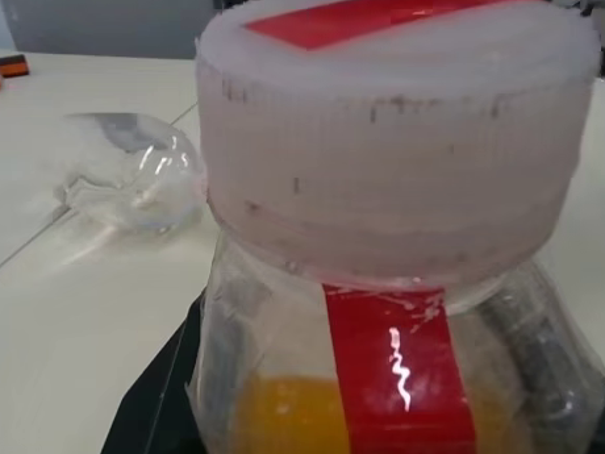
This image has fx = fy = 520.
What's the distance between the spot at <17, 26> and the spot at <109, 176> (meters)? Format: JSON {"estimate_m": 0.684}
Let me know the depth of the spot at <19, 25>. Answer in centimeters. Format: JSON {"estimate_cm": 81.3}
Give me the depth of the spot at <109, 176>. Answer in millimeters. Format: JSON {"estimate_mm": 291}
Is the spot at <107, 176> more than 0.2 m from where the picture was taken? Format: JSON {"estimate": true}
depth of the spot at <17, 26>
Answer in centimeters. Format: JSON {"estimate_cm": 81.5}
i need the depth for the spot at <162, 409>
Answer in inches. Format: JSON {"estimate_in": 2.5}
